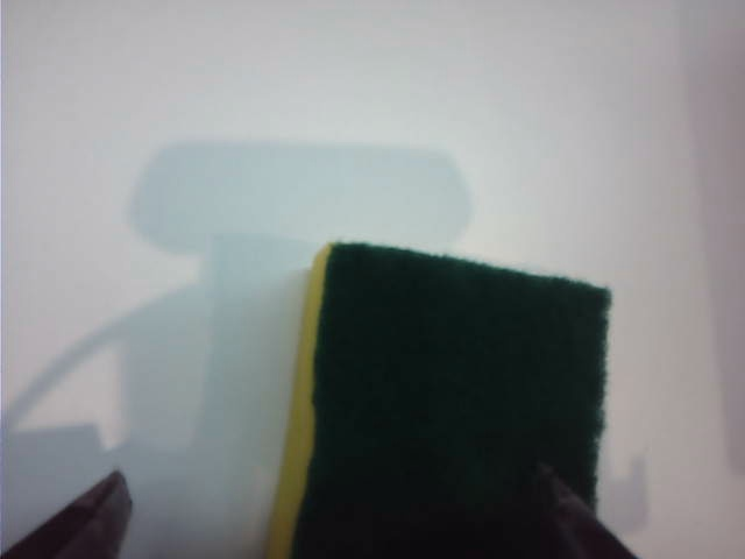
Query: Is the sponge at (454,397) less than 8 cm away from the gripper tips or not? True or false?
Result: true
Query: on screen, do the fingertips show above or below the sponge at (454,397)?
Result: below
